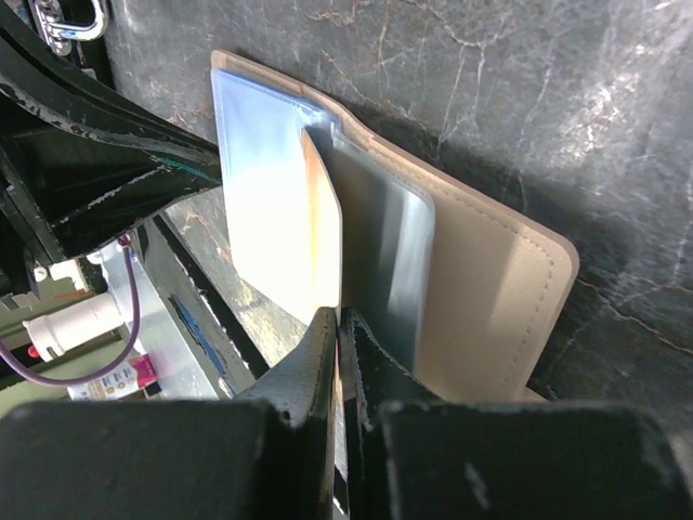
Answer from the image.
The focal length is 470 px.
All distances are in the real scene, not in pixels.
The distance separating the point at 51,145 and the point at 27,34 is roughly 3.4 cm.
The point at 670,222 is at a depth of 7.7 cm.
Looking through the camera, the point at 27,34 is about 14.6 cm away.
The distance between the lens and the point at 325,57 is 13.6 cm.
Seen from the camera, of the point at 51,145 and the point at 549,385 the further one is the point at 51,145.
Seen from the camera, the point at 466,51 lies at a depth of 9.7 cm.
